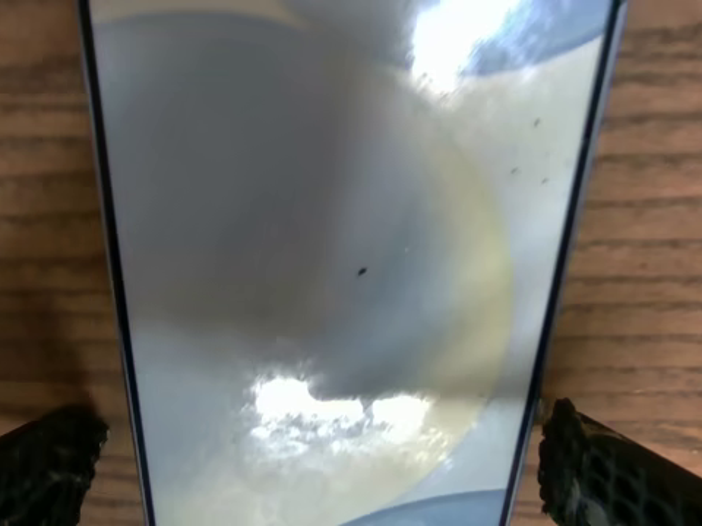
Q1. Determine whether the spot at pixel (496, 29) is located at a distance greater than 3.9 inches from the camera. Write 1 for yes and 0 for no.
A1. 0

Q2. The spot at pixel (563, 165) and the spot at pixel (266, 167): distance?
A2. 1.8 inches

Q3. distance camera the spot at pixel (38, 363)
A3. 3.5 inches

Q4. Find the depth of the spot at pixel (161, 183).
A4. 2.9 inches

Q5. What's the camera depth reading for the spot at pixel (266, 167)?
A5. 2.9 inches

Q6. What's the straight distance from the spot at pixel (496, 29) over to the spot at pixel (161, 183)?
A6. 2.2 inches

Q7. Measure how far the spot at pixel (547, 142) and the spot at pixel (321, 399) are from each other.
A7. 2.3 inches

